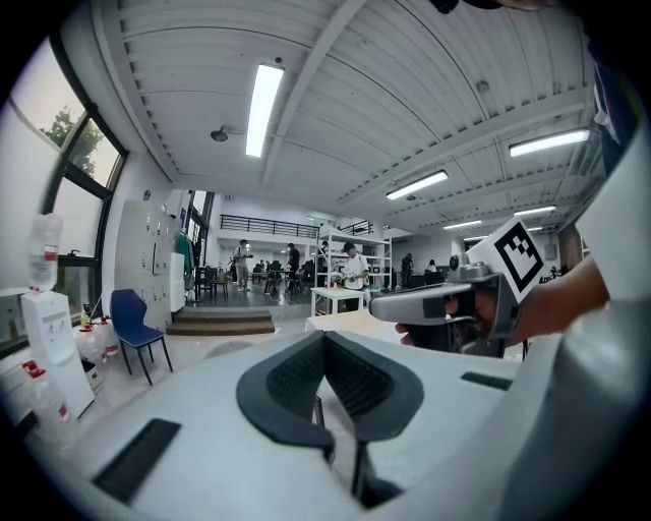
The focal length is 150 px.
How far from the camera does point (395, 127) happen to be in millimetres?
1513

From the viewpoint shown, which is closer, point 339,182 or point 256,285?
point 339,182

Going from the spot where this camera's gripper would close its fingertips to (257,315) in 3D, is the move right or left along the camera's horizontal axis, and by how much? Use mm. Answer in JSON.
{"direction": "left", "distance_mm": 1233}

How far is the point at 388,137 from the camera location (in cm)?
171.2

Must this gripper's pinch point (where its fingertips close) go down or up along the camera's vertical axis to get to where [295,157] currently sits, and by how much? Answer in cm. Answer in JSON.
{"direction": "up", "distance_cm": 169.3}

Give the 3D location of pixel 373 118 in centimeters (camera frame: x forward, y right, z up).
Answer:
(142.4, 60.2, 167.5)

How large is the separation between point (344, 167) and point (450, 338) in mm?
2910

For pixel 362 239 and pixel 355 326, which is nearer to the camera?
pixel 355 326

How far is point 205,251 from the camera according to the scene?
13.587 feet

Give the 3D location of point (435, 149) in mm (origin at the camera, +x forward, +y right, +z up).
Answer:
(1643, 1612, 1564)

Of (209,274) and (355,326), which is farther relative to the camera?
(209,274)

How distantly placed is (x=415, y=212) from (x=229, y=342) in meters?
5.141

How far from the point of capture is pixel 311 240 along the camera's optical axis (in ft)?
15.730

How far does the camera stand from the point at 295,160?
2.300m

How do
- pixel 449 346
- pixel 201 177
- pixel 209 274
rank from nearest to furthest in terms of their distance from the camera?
pixel 449 346 → pixel 201 177 → pixel 209 274

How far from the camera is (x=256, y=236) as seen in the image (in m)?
4.582

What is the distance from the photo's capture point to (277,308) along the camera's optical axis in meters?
3.071

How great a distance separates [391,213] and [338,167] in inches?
107.17

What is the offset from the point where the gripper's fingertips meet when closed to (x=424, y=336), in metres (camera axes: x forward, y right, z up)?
(0.036, 0.107, -0.036)

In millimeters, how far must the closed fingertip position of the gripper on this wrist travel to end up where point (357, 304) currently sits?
2631

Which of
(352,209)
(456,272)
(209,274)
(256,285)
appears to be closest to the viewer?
(456,272)

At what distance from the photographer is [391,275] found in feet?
12.741

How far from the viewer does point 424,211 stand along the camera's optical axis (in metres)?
4.047

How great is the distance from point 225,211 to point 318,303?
13.214 ft

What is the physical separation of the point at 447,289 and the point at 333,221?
516.9 cm

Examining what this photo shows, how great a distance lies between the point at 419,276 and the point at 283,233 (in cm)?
434.0

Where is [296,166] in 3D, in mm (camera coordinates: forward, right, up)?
(2475, -481, 1623)
